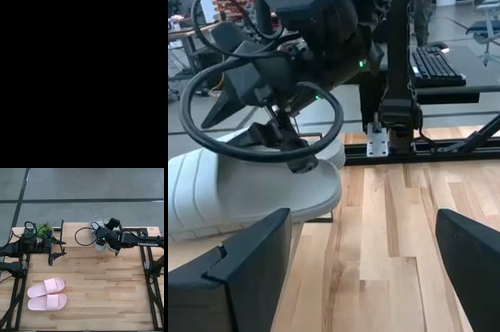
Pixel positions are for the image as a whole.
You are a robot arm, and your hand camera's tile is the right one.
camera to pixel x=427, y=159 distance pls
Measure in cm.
Estimated at 70.7 centimeters.
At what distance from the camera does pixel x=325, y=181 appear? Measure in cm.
Somewhere near 34.7 centimeters.
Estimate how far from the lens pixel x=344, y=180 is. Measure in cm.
Roughly 69.6 centimeters.
